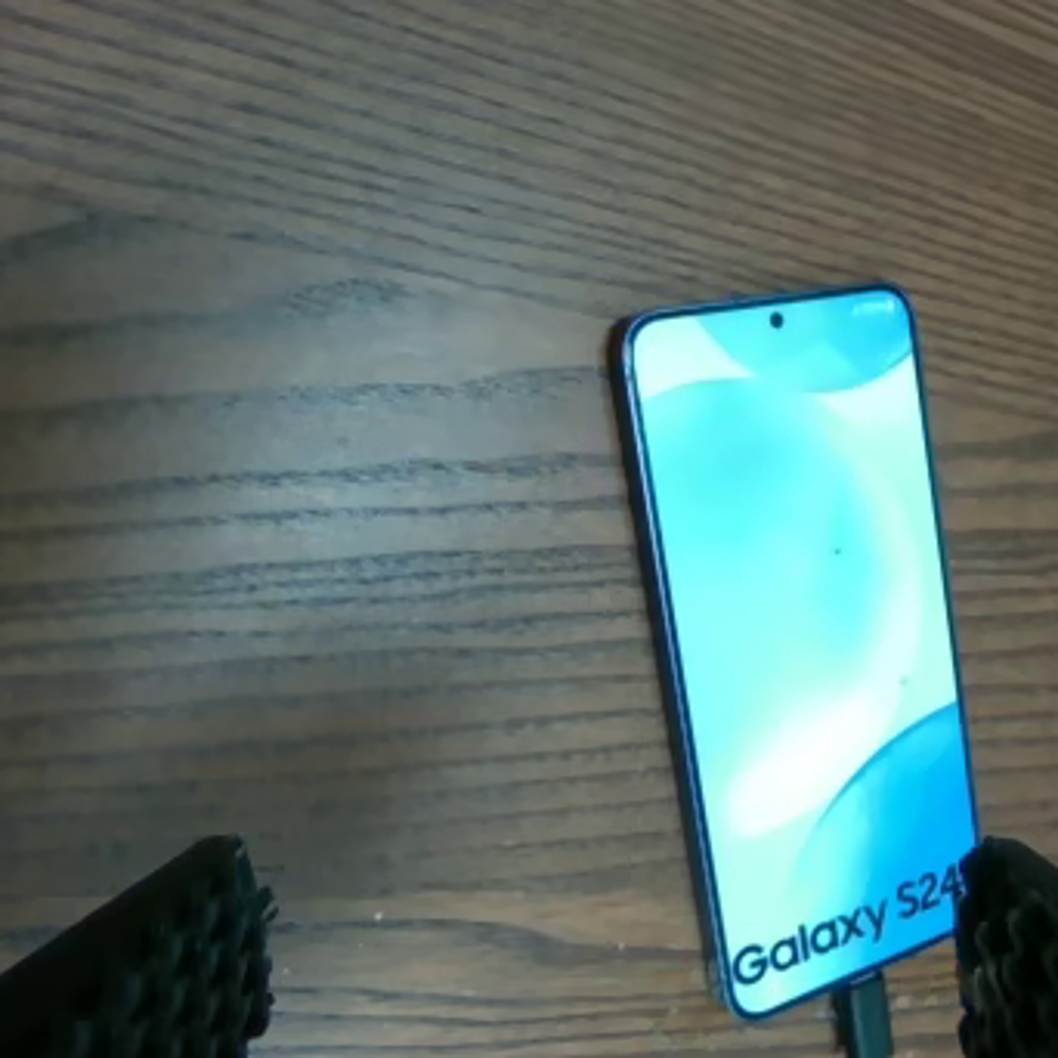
The phone @ (778, 443) length (millimetres)?
around 158 mm
Where along the depth axis is the phone @ (778, 443), counting from the camera (millimetres)?
around 222 mm
